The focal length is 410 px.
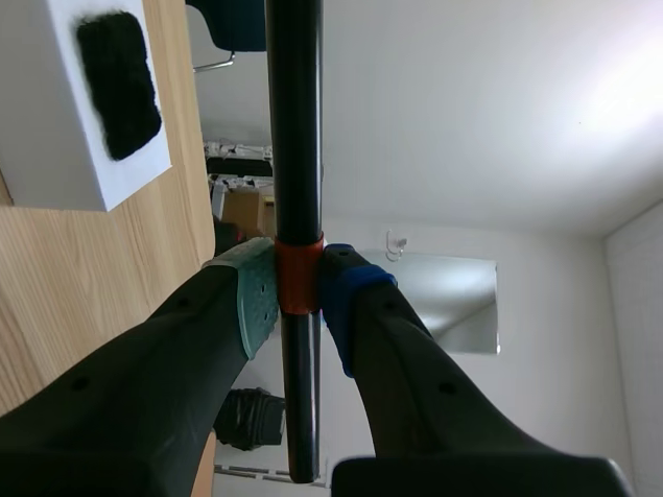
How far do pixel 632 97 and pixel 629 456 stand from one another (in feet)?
6.429

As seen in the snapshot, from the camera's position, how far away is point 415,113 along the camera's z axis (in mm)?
1697

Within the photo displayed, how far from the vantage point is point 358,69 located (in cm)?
150.8

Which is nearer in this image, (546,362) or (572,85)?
(572,85)

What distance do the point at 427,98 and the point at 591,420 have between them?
2.050m

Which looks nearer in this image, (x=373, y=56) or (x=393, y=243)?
(x=373, y=56)

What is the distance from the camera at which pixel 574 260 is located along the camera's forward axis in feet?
8.504

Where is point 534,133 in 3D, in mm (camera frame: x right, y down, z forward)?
(864, -492, 1715)

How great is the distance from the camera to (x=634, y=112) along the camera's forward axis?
59.71 inches

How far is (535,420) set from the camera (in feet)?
7.659

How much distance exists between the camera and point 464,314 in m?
2.594

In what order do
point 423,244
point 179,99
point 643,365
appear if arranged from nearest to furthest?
point 179,99
point 643,365
point 423,244

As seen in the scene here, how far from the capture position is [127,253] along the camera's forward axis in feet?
1.547

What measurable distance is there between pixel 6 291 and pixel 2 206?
6.7 cm

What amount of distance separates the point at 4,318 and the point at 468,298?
2.574 meters

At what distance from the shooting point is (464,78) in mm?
1485

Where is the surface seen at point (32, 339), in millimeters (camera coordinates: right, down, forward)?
(-256, 78, 350)

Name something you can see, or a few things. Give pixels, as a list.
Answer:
- rod (293,124)
